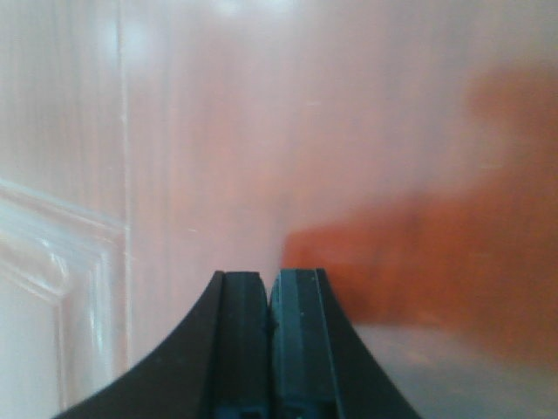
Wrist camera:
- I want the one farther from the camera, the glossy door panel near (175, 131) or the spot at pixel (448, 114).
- The glossy door panel near (175, 131)
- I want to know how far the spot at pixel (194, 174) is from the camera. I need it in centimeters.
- 14.3 cm
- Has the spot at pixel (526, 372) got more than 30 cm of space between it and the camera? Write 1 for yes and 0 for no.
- 0
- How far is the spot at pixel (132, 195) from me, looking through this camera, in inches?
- 6.3 in
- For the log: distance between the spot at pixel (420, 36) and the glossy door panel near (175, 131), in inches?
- 3.2 in
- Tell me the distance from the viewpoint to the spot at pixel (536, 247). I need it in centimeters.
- 9.6 cm
